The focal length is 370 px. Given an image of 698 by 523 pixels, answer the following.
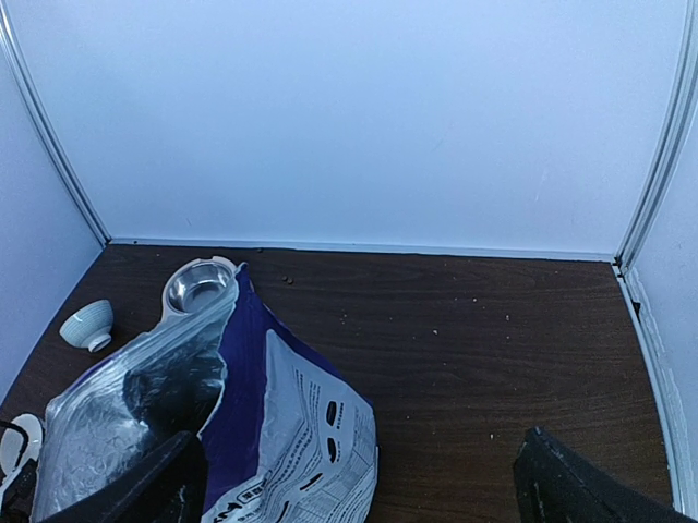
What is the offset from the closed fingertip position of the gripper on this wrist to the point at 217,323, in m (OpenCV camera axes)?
(-0.076, -0.020, 0.097)

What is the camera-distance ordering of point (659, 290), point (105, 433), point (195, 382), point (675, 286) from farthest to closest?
1. point (659, 290)
2. point (675, 286)
3. point (195, 382)
4. point (105, 433)

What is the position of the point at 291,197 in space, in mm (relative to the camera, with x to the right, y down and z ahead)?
(-111, -108, 642)

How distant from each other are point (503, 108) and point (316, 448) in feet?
1.585

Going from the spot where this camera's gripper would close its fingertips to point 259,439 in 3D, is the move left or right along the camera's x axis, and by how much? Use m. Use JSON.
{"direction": "left", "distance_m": 0.047}

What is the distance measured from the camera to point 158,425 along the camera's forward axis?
191 mm

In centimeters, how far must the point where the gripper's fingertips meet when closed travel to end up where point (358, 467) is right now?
19.9

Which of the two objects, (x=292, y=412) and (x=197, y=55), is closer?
(x=292, y=412)

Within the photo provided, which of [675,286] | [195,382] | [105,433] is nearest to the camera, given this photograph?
[105,433]

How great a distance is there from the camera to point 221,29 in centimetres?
45.1

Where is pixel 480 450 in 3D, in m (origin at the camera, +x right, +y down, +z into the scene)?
(0.148, 0.226, 0.379)

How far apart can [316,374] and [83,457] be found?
6.31 inches

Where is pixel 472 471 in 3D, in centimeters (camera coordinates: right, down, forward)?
(13.6, 24.4, 36.2)

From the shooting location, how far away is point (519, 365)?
0.455 meters

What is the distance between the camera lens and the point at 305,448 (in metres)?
0.198

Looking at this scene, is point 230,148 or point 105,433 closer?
point 105,433

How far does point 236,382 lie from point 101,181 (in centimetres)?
78.5

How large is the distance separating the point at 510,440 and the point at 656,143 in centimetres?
50.1

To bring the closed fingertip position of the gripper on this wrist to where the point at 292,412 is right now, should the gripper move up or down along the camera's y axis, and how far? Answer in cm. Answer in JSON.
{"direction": "down", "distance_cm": 3.3}

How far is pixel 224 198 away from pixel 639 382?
0.763 meters

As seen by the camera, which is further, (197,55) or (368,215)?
(368,215)

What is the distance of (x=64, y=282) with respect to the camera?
70.0cm

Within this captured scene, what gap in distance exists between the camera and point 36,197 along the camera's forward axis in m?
0.608

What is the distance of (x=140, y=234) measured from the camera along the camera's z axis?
0.784m

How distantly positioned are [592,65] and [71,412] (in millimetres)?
640

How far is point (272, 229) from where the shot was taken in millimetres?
700

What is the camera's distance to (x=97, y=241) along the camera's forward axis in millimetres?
805
